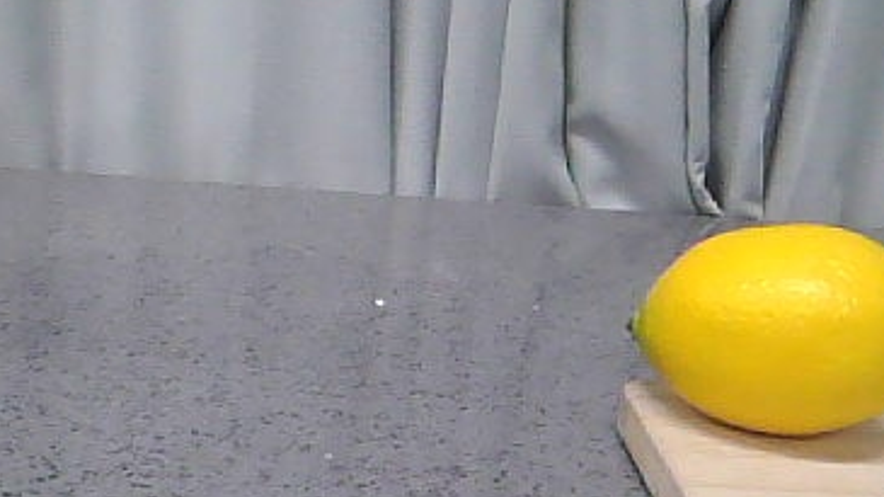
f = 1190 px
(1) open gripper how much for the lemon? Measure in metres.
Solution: 0.07
